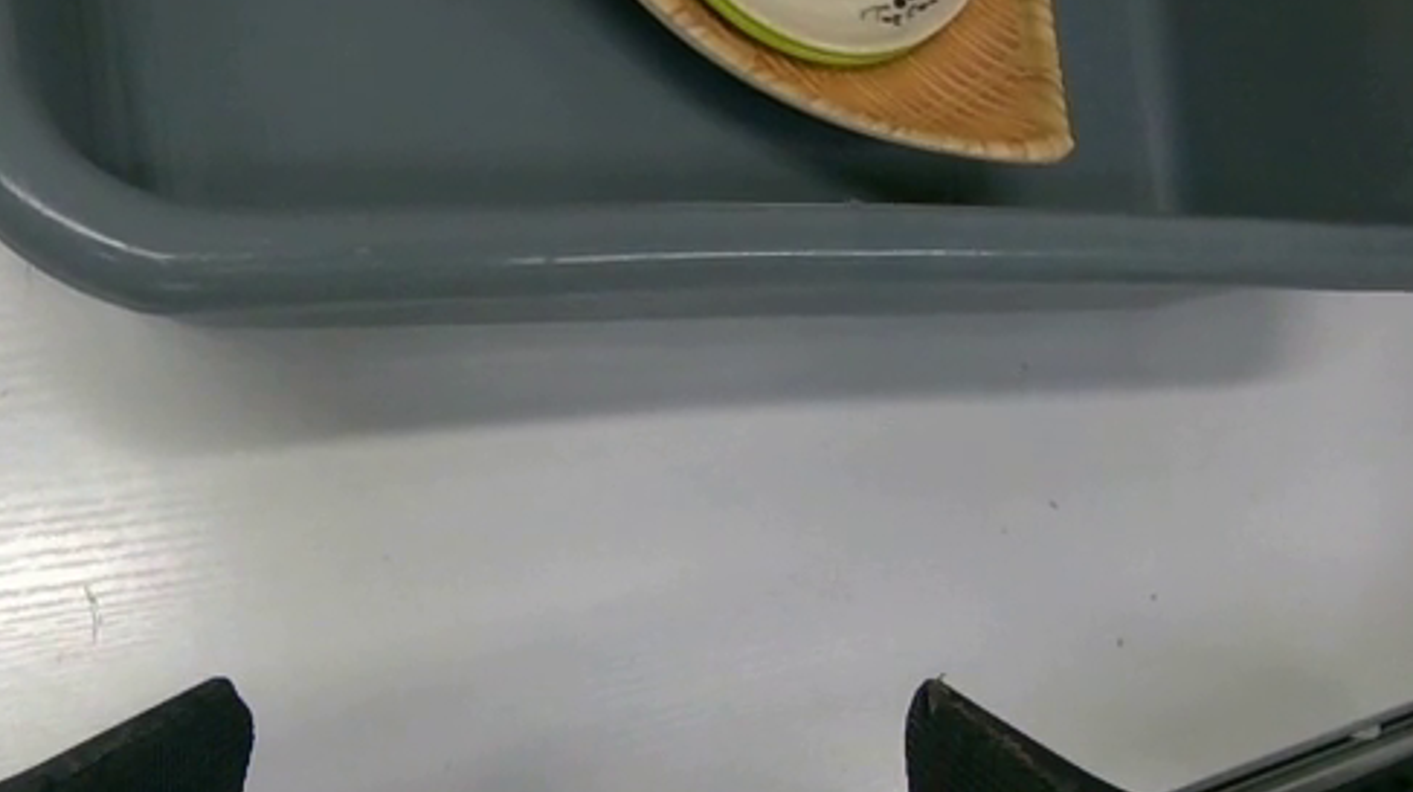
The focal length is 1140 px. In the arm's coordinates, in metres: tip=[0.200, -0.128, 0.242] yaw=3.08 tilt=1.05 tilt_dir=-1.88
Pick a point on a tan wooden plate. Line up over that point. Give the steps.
Tan wooden plate: at (979, 91)
Going straight down, the gripper lands at: (313, 699)
Error right in the picture ~ 0.229 m
Error up in the picture ~ 0.230 m
Picture right, in the arm's axes = (cos(yaw), sin(yaw)) = (cos(3.08), sin(3.08)) = (-0.998, 0.062)
Picture up, in the arm's axes = (-sin(yaw), cos(yaw)) = (-0.062, -0.998)
Move = error right * picture right + error up * picture up = 0.229 * (-0.998, 0.062) + 0.230 * (-0.062, -0.998) = (-0.243, -0.215) m
Goal = tip + move = (0.200, -0.128) + (-0.243, -0.215) = (-0.043, -0.343) m
Length of the move = sqrt((-0.243)**2 + (-0.215)**2) = 0.324 m
Lined up before the move (within 0.02 m)? 0.324 >= 0.02, so no
